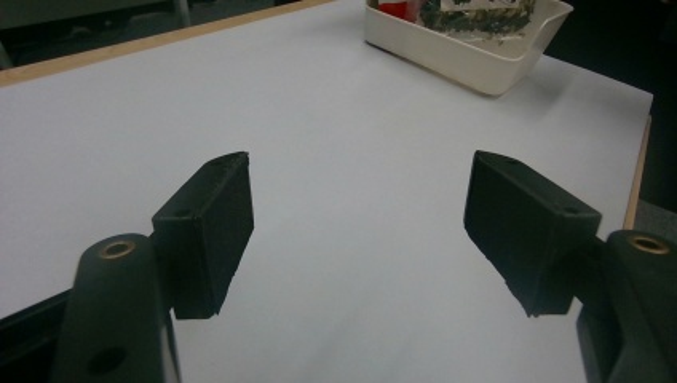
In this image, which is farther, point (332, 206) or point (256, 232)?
point (332, 206)

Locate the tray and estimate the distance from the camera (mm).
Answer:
(470, 55), 403 mm

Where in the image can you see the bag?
(470, 8)

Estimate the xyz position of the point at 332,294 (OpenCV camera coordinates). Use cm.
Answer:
(-0.3, 6.3, 21.2)

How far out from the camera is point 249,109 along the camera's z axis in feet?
1.128

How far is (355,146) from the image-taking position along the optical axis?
32.1 centimetres

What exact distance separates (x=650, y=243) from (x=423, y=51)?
41.9cm

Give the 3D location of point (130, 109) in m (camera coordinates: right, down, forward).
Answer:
(-0.194, -0.077, 0.321)

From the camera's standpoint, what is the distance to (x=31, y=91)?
322mm

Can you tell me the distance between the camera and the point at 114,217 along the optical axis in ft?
0.760

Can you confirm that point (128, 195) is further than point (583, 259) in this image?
Yes

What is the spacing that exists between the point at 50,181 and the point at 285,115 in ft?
0.636

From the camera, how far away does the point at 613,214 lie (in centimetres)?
29.8

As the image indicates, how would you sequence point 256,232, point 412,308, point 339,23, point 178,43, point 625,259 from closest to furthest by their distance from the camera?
point 625,259 < point 412,308 < point 256,232 < point 178,43 < point 339,23

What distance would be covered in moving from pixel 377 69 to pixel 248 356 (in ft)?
1.220

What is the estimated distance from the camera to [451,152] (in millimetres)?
333

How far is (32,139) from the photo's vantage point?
27.7cm

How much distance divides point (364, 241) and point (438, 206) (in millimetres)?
74

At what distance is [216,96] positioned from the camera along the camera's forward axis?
35.2 centimetres
